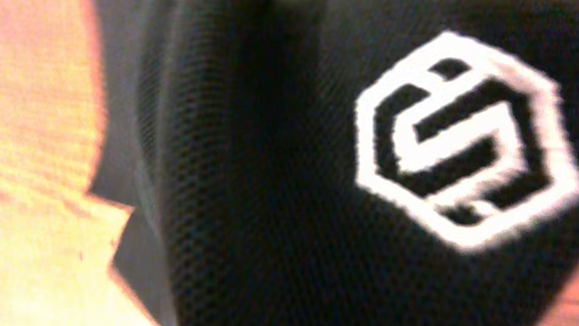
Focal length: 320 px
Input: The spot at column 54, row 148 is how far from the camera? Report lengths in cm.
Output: Roughly 26.1 centimeters.
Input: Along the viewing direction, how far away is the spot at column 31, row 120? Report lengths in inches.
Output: The camera is 10.4 inches from the spot at column 31, row 120.
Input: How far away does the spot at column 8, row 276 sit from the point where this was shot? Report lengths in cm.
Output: It's about 30.3 centimeters away.
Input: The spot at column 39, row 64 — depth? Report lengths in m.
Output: The depth is 0.252 meters.
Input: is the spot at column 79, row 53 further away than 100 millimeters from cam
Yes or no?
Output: yes
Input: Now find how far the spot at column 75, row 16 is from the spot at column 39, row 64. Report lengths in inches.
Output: 2.1 inches or so.
